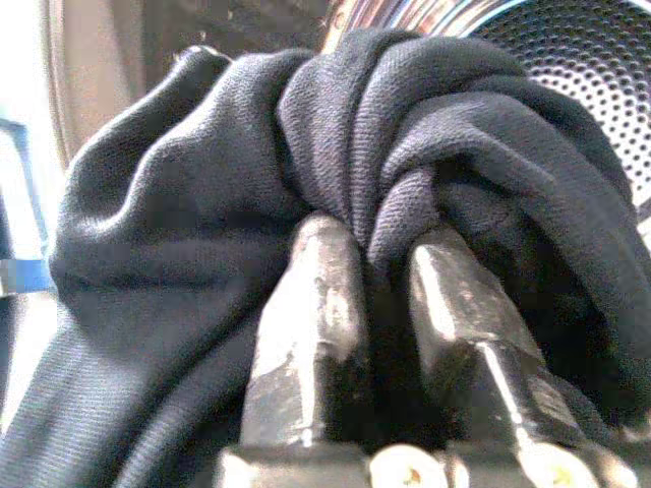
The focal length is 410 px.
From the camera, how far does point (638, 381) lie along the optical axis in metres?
0.073

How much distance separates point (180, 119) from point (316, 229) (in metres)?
0.047

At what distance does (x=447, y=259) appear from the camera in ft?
0.218

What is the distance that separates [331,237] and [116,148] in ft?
0.176

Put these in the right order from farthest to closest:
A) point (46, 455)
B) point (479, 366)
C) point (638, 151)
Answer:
1. point (638, 151)
2. point (46, 455)
3. point (479, 366)

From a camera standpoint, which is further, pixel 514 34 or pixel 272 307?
pixel 514 34

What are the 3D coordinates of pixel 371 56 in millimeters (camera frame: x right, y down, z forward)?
(9, -36, 81)

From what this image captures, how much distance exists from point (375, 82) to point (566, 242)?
0.144 feet

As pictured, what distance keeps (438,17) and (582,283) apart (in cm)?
58.5

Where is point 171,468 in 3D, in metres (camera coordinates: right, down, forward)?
(-0.025, 0.038, 0.067)

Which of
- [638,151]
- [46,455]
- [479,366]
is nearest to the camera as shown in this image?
[479,366]

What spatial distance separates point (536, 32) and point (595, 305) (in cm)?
54.5

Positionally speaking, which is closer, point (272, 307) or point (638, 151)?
point (272, 307)

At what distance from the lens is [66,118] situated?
225 millimetres

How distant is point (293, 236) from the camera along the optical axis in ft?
0.282

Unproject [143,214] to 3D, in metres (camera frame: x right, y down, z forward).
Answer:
(-0.037, -0.005, 0.083)

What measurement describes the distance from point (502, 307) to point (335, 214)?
3.5 centimetres

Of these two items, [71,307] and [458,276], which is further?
[71,307]

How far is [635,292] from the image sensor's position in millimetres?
69

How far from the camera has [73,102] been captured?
230 millimetres

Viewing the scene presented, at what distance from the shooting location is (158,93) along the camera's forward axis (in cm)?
10.0

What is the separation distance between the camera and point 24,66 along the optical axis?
0.690ft

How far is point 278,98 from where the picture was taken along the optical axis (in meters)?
0.086
